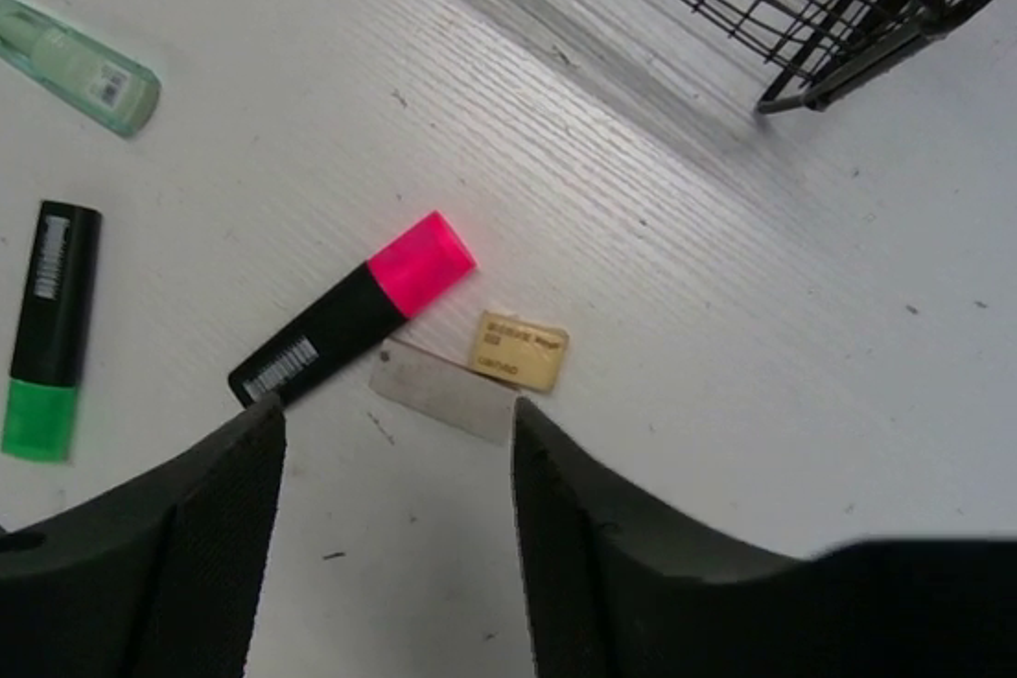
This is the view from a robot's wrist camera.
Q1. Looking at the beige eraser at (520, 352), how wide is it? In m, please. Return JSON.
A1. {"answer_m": 0.02}

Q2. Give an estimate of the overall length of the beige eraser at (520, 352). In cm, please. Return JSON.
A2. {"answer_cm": 3}

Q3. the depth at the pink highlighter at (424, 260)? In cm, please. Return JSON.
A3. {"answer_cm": 26}

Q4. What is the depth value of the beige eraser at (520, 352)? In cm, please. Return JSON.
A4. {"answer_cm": 26}

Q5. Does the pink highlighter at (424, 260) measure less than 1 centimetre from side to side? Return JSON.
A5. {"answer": false}

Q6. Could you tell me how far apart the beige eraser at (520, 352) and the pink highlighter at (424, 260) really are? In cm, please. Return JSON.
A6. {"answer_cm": 5}

